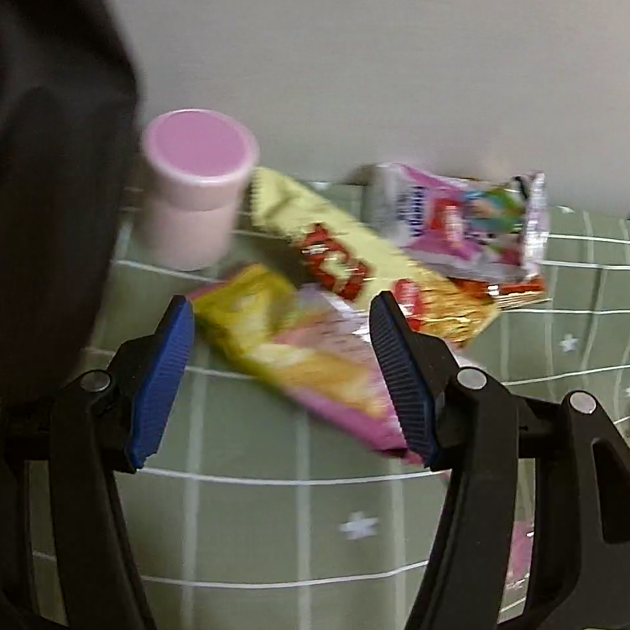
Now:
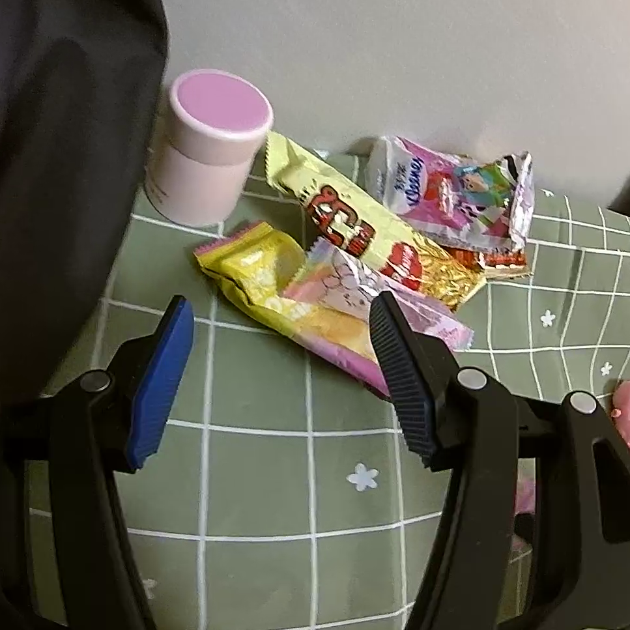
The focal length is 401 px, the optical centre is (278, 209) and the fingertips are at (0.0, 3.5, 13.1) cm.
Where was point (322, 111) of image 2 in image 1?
[312, 142]
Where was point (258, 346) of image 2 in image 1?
[249, 395]
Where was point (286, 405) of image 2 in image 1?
[278, 454]
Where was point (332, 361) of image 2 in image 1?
[327, 411]
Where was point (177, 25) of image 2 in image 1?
[155, 62]
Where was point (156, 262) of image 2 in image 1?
[142, 309]
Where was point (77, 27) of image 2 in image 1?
[48, 75]
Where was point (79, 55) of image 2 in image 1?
[51, 102]
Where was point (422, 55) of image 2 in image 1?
[415, 73]
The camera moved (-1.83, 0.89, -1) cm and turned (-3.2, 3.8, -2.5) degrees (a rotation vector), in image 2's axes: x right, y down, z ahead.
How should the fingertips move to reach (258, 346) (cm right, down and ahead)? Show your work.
Match in image 1: (249, 395)
Lens distortion: large, but it has little effect on this depth
Corrected for the turn = (249, 395) rotated by (3.2, -3.8, 2.5) degrees = (216, 368)
Shift in x = 216 − 258 = -42 px
Pixels from centre = 216 − 278 = -62 px
Depth = (focal length × move right − pixels from centre × move ahead) / shift = (401 × (-1.83) − (-62) × (-1)) / (-42) = (-733.83 − 62) / (-42) = -795.83 / (-42) = 18.9 cm
Right of the camera ≈ -1.0 cm
Down from the camera ≈ 6.8 cm
From the fingertips = (right, down, depth) − fingertips = (-1.0, 6.8, 18.9) − (0.0, 3.5, 13.1) = (-1.0, 3.3, 5.8) cm
If I closed now, would that point be between the fingertips? no
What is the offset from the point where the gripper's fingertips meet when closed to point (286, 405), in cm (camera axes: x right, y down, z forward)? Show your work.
Match in image 1: (278, 454)
Lens distortion: large, but it has little effect on this depth
Corrected for the turn = (278, 454) rotated by (3.2, -3.8, 2.5) degrees = (242, 424)
Shift in x = 242 − 286 = -44 px
Pixels from centre = 242 − 278 = -36 px
Depth = (focal length × move right − pixels from centre × move ahead) / shift = (401 × (-1.83) − (-36) × (-1)) / (-44) = (-733.83 − 36) / (-44) = -769.83 / (-44) = 17.5 cm
Right of the camera ≈ 0.4 cm
Down from the camera ≈ 9.4 cm
From the fingertips = (right, down, depth) − fingertips = (0.4, 9.4, 17.5) − (0.0, 3.5, 13.1) = (0.4, 5.9, 4.4) cm
If I closed now, would that point be between the fingertips? no
